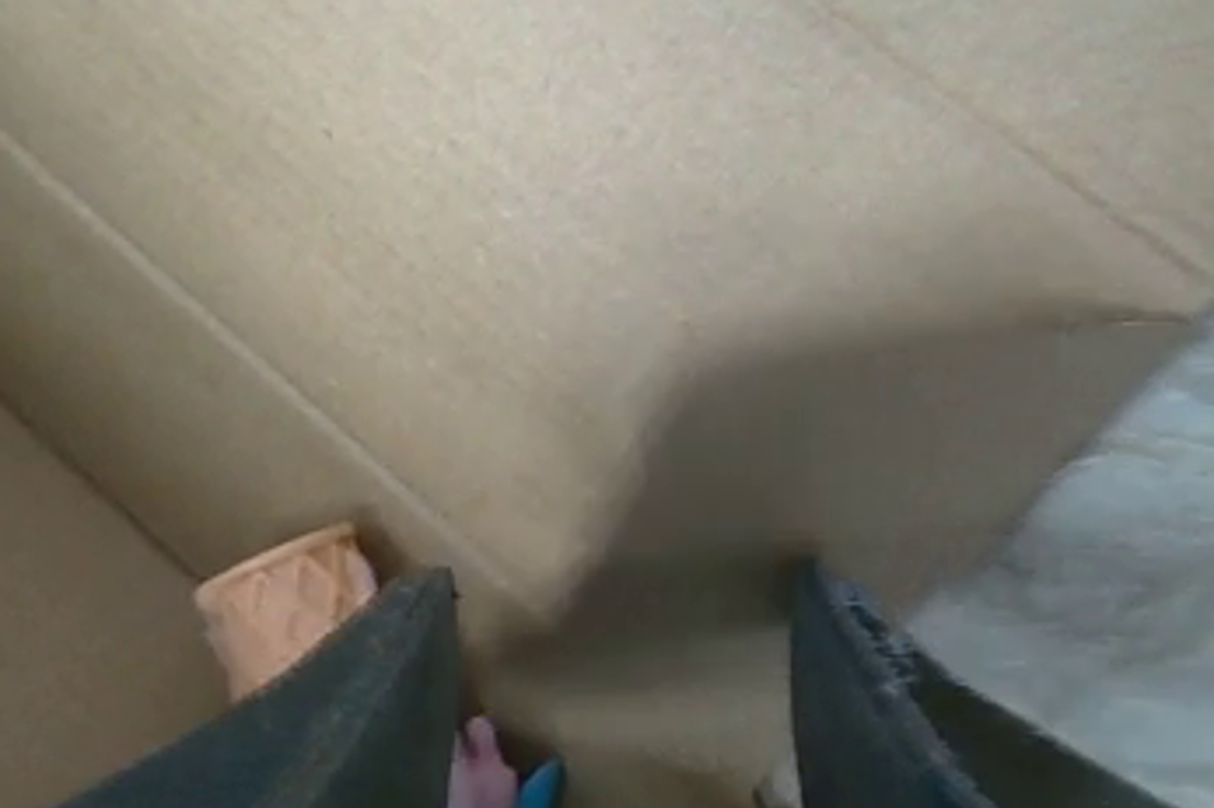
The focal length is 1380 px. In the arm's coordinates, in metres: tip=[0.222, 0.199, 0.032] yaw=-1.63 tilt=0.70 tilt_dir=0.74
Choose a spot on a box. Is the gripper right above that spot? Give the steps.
Box: pixel (579, 85)
Going straight down, the gripper lands at: (731, 504)
Offset right in the image ≈ -0.020 m
Offset up in the image ≈ 0.050 m
Image right, in the arm's axes = (cos(yaw), sin(yaw)) = (cos(-1.63), sin(-1.63)) = (-0.059, -0.998)
Image up, in the arm's axes = (-sin(yaw), cos(yaw)) = (0.998, -0.059)
Move = offset right · image right + offset up · image up = -0.020 · (-0.059, -0.998) + 0.050 · (0.998, -0.059) = (0.051, 0.017) m
Target = tip + move = (0.222, 0.199) + (0.051, 0.017) = (0.273, 0.216) m
Length of the move = √(0.051² + 0.017²) = 0.054 m
Lined up (within 0.02 m)? 0.054 ≥ 0.02, so no
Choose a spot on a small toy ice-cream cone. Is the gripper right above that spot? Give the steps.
Small toy ice-cream cone: pixel (267, 610)
Going straight down, the gripper lands at: (731, 504)
Offset right in the image ≈ -0.059 m
Offset up in the image ≈ -0.021 m
Image right, in the arm's axes = (cos(yaw), sin(yaw)) = (cos(-1.63), sin(-1.63)) = (-0.059, -0.998)
Image up, in the arm's axes = (-sin(yaw), cos(yaw)) = (0.998, -0.059)
Move = offset right · image right + offset up · image up = -0.059 · (-0.059, -0.998) + (-0.021) · (0.998, -0.059) = (-0.017, 0.060) m
Target = tip + move = (0.222, 0.199) + (-0.017, 0.060) = (0.205, 0.259) m
Length of the move = √((-0.017)² + 0.060²) = 0.062 m
Lined up (within 0.02 m)? 0.062 ≥ 0.02, so no
